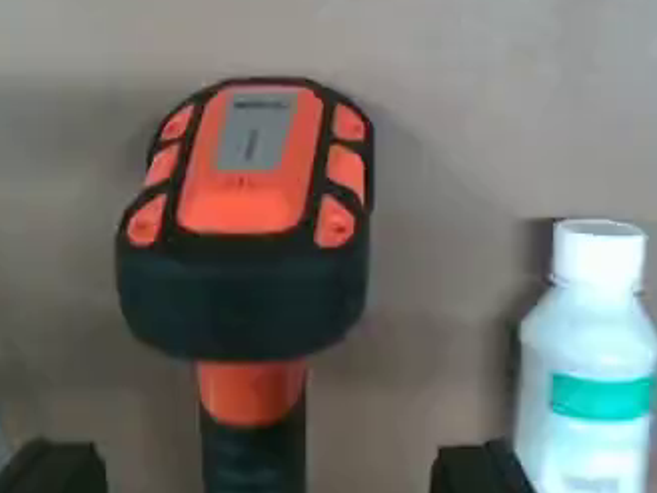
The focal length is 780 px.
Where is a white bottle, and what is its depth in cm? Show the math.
Location: (590, 340)
Opposite edges: (521, 371), (655, 379)
Size in the image = √((655 - 521)² + (379 - 371)²) = 134 px
True size ≈ 4.2 cm
Depth = focal length · true size / size in the image = 780 · 4.2 / 134 = 24.4 cm
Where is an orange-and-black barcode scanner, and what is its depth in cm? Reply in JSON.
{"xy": [240, 254], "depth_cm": 19.0}
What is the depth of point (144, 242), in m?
0.197
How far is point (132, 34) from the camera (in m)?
0.271
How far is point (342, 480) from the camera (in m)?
0.304
